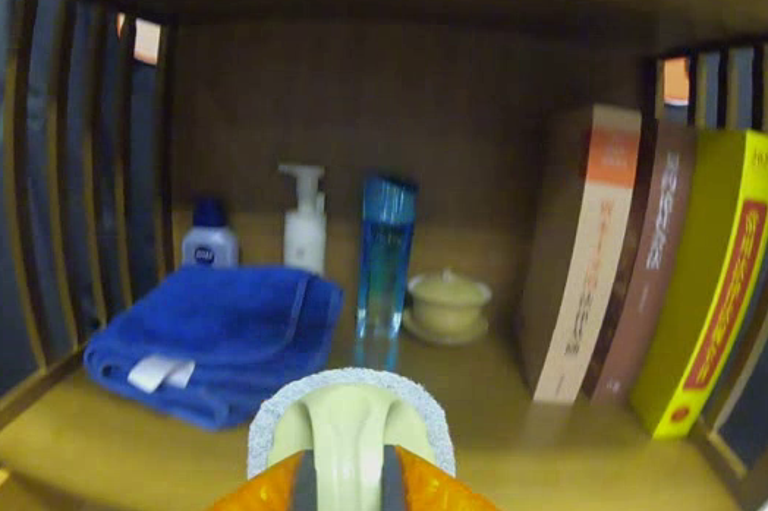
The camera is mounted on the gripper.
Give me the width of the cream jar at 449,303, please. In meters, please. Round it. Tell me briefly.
Roughly 0.09 m.

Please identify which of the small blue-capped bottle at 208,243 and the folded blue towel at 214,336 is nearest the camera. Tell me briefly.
The folded blue towel is closest.

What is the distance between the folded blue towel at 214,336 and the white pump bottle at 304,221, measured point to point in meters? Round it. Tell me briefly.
About 0.20 m apart.

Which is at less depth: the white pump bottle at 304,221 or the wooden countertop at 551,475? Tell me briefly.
The nearer one is the wooden countertop.

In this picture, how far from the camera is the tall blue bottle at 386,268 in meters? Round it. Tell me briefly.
Its depth is about 0.49 m.

